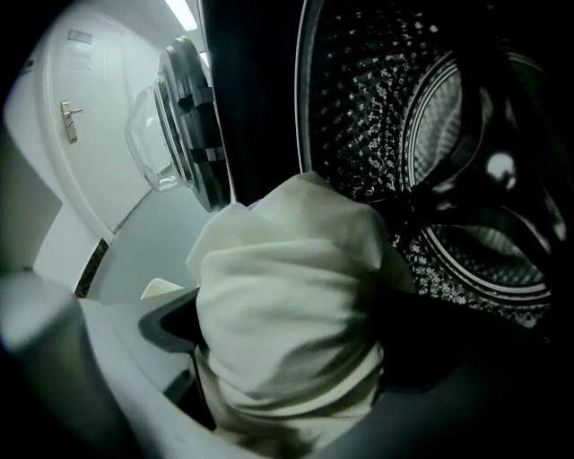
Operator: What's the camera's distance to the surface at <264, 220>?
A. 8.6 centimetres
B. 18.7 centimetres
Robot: A.
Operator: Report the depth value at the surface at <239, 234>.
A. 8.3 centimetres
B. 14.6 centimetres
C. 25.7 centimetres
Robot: A.
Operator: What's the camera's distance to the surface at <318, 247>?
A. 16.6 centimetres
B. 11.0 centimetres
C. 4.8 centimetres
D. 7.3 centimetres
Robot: D.
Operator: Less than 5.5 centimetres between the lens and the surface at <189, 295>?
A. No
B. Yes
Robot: A.
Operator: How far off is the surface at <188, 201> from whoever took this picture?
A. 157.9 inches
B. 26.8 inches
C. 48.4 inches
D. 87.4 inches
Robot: B.
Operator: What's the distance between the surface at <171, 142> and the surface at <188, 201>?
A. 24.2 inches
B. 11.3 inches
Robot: A.
